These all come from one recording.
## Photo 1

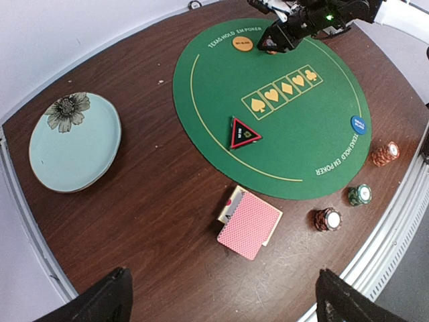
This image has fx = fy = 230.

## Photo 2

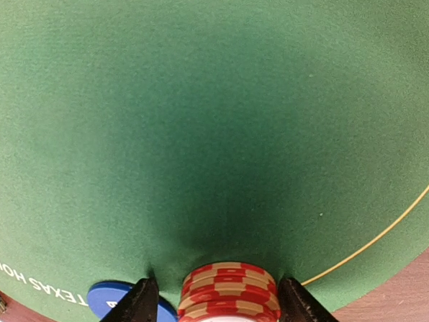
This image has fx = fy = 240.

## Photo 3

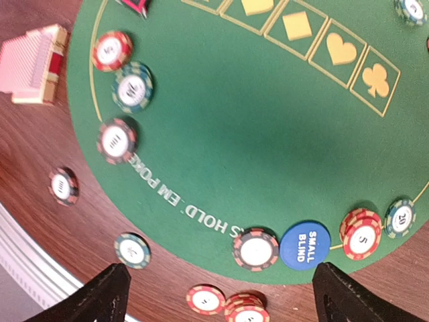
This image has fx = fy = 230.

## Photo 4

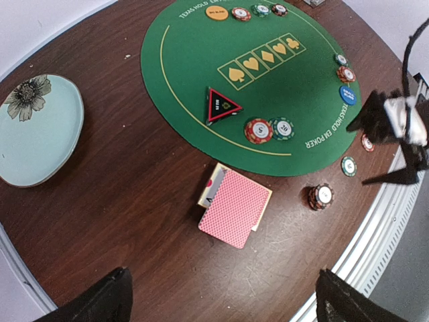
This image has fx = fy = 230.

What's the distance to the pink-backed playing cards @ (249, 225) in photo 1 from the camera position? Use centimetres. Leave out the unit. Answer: 33.6
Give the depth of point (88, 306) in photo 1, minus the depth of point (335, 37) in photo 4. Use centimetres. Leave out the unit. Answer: -42.7
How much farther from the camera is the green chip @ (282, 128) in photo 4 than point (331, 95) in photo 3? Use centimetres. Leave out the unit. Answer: 19.1
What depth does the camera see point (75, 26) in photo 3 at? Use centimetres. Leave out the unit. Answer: 19.7
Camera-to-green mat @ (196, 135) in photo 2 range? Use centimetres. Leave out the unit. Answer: 6.7
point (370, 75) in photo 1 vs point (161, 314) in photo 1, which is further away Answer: point (370, 75) in photo 1
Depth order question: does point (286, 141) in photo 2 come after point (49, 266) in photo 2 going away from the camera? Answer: nope
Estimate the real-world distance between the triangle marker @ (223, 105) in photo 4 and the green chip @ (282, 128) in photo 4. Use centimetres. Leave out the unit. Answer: 10.6
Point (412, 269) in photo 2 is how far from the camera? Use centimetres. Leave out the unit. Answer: 9.1
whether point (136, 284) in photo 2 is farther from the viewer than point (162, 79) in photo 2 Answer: yep
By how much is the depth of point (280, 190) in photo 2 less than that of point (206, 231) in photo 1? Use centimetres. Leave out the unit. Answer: 28.7
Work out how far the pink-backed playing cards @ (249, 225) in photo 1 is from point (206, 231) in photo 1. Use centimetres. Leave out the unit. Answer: 7.4
